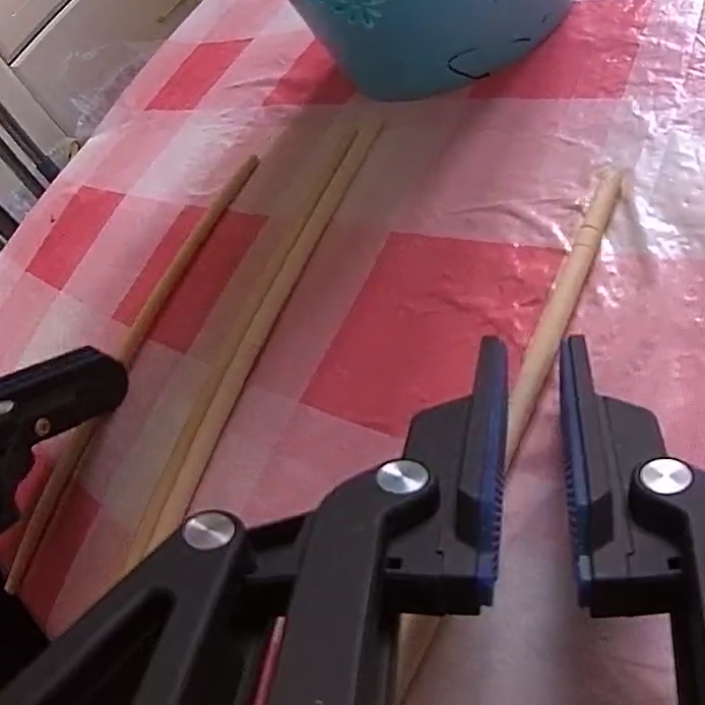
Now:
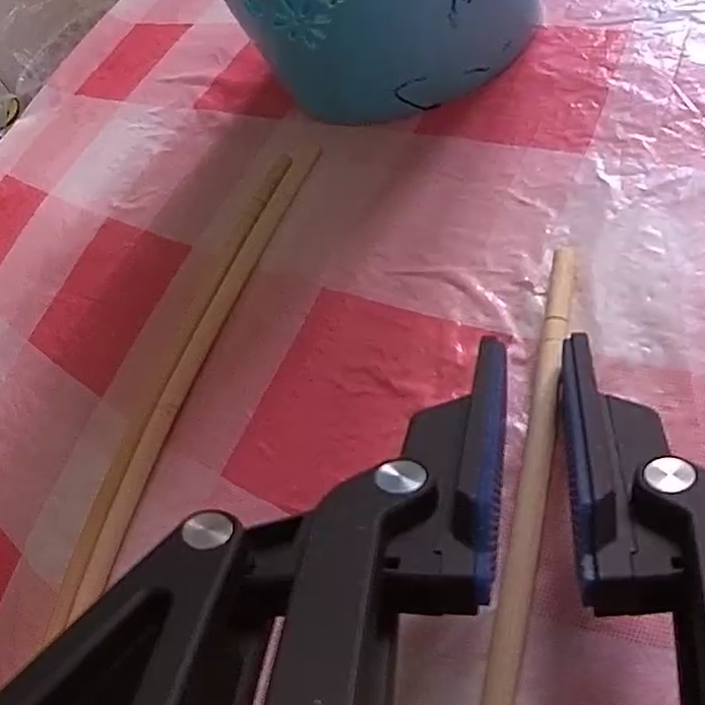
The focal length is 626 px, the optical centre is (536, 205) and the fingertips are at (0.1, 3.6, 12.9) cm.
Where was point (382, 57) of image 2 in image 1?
[433, 33]
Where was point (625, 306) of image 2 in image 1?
[665, 213]
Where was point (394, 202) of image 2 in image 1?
[452, 157]
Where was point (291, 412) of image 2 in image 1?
[365, 339]
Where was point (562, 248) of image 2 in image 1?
[605, 174]
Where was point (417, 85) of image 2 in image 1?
[466, 56]
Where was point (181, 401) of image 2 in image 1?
[262, 343]
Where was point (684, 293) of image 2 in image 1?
out of view
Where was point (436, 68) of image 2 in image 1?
[483, 39]
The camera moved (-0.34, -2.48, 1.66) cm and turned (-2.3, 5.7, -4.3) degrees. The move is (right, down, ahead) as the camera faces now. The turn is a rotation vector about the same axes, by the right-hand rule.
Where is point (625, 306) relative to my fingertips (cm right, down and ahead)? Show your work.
In image 1: (665, 213)
Lens distortion: small
With the camera's turn undone = (665, 213) rotated by (2.3, -5.7, 4.3) degrees = (601, 195)
Shift in y = 195 - 306 = -111 px
Pixels from centre = 195 - 205 = -10 px
Depth = (focal length * move down - pixels from centre * move ahead) / shift = (626 * (-2.48) - (-10) * 1.66) / (-111) = (-1552.48 - (-16.6)) / (-111) = -1535.88 / (-111) = 13.8 cm
Right of the camera = (x - centre x) * depth / focal length = (625 - 536) * 13.8 / 626 = 2.0 cm
Down from the camera = (y - centre y) * depth / focal length = (306 - 205) * 13.8 / 626 = 2.2 cm
From the fingertips = (right, down, depth) - fingertips = (2.0, 2.2, 13.8) - (0.1, 3.6, 12.9) = (1.9, -1.4, 0.9) cm
Between the fingers? maybe
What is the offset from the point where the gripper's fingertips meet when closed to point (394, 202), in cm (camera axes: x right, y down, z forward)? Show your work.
In image 1: (452, 157)
Lens distortion: small
With the camera's turn undone = (452, 157) rotated by (2.3, -5.7, 4.3) degrees = (392, 122)
Shift in y = 122 - 202 = -80 px
Pixels from centre = 122 - 205 = -83 px
Depth = (focal length * move down - pixels from centre * move ahead) / shift = (626 * (-2.48) - (-83) * 1.66) / (-80) = (-1552.48 - (-137.78)) / (-80) = -1414.7 / (-80) = 17.7 cm
Right of the camera = (x - centre x) * depth / focal length = (394 - 536) * 17.7 / 626 = -4.0 cm
Down from the camera = (y - centre y) * depth / focal length = (202 - 205) * 17.7 / 626 = -0.1 cm
From the fingertips = (right, down, depth) - fingertips = (-4.0, -0.1, 17.7) - (0.1, 3.6, 12.9) = (-4.1, -3.7, 4.8) cm
Between the fingers? no
